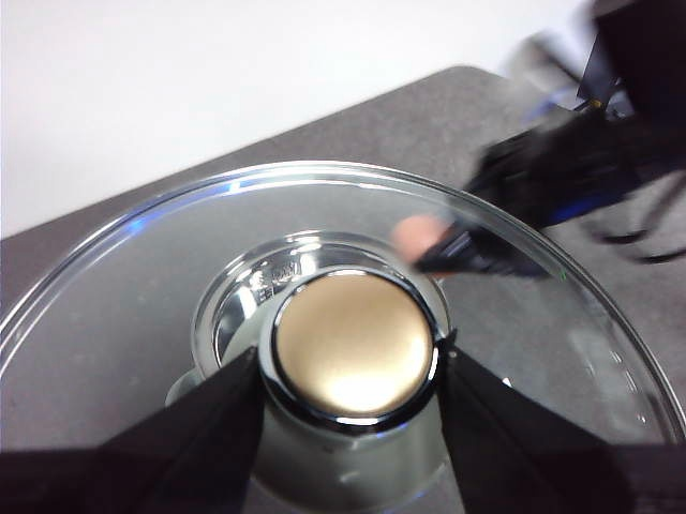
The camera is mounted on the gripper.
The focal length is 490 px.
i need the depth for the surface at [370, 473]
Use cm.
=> 11.6 cm or so.
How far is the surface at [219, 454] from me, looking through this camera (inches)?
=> Estimated at 3.7 in.
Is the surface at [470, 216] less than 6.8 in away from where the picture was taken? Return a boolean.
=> false
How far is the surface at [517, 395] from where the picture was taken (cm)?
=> The depth is 9.8 cm.
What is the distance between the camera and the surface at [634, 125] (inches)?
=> 11.2 in, roughly.
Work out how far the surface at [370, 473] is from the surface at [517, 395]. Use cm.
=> I get 4.1 cm.
